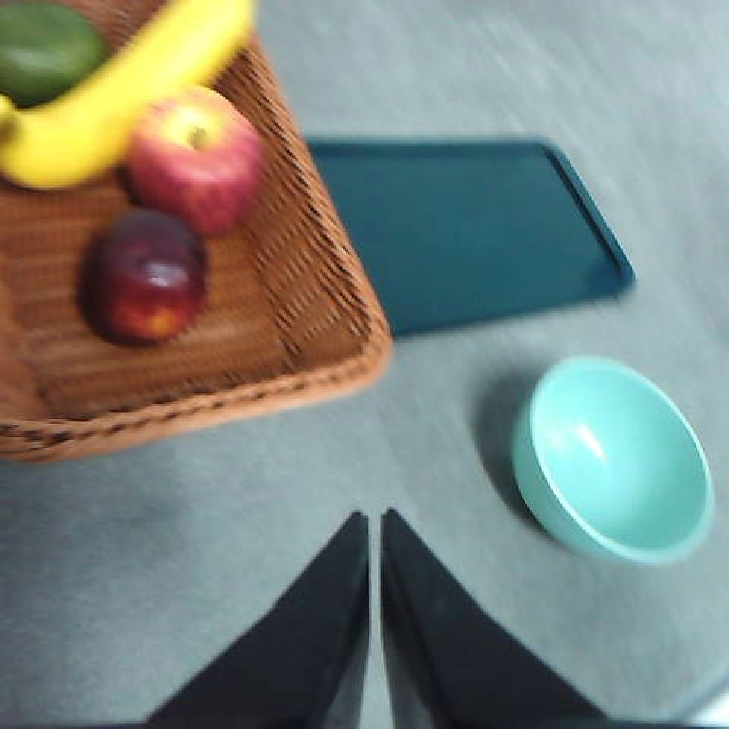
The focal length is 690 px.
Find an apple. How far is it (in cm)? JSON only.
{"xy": [195, 157], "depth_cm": 34.9}
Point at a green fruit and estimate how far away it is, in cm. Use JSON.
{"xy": [25, 46], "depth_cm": 36.1}
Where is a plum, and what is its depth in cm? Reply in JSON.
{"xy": [145, 274], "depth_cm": 31.2}
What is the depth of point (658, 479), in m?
0.431
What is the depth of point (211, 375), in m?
0.369
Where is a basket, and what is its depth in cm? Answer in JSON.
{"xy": [321, 304], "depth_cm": 37.7}
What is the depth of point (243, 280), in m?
0.404
